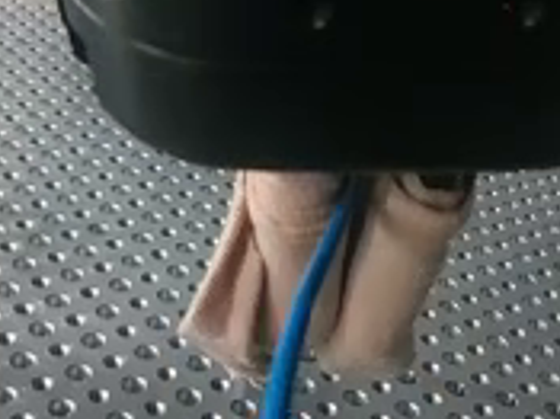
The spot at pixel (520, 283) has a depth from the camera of 18.0 inches.
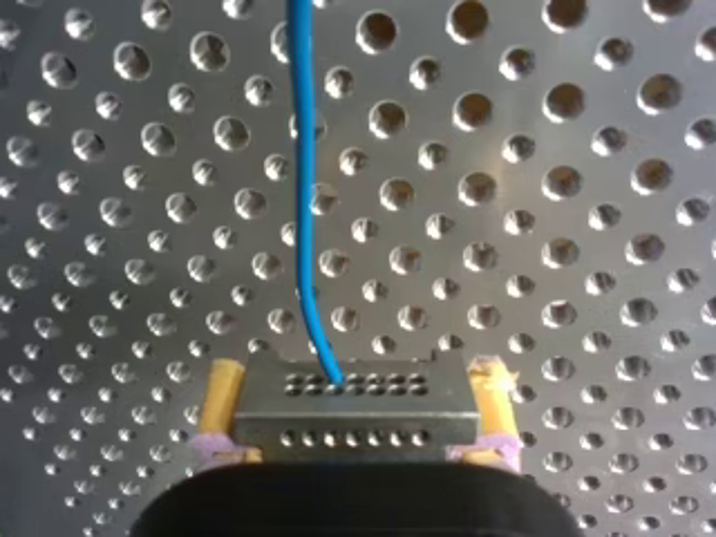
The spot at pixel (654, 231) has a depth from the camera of 6.6 inches.
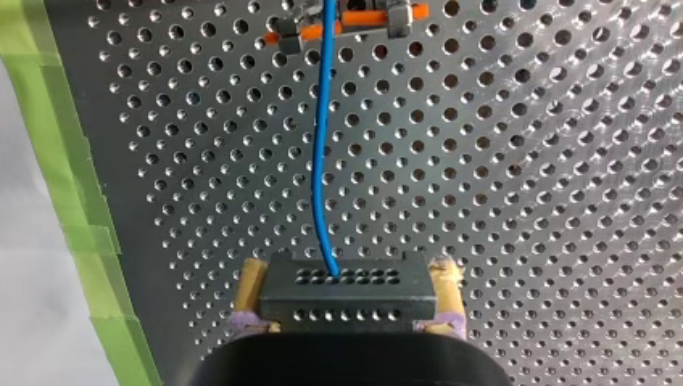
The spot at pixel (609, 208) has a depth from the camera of 12.4 inches.
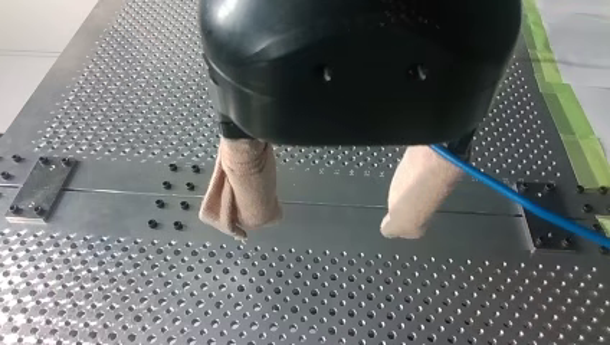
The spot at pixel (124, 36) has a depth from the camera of 30.4 inches.
